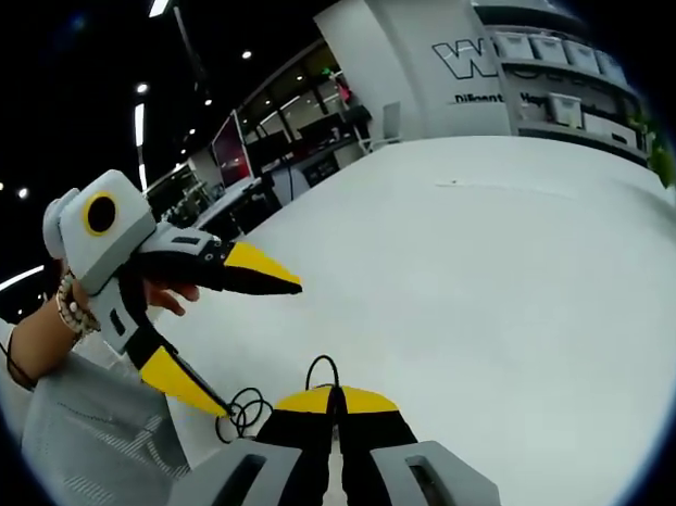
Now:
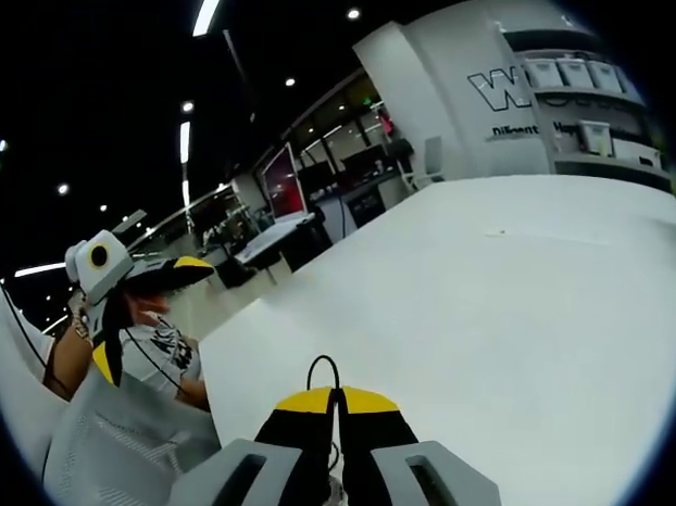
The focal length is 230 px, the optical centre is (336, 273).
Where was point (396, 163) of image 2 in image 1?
[353, 129]
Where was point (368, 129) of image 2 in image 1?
[327, 99]
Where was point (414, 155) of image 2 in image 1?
[372, 121]
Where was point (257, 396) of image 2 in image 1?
[205, 363]
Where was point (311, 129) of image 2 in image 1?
[268, 101]
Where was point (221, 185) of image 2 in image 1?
[177, 165]
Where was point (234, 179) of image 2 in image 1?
[190, 158]
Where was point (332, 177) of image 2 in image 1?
[287, 146]
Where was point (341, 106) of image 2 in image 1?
[299, 77]
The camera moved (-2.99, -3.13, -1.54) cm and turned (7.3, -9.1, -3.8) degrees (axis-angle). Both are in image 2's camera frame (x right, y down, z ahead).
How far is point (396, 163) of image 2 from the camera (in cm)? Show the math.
Same point in image 1: (353, 129)
Lens distortion: too large to triangulate
Estimated depth ≈ 223.5 cm
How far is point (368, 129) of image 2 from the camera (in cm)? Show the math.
Same point in image 1: (327, 99)
Lens distortion: too large to triangulate
Estimated depth ≈ 286.2 cm
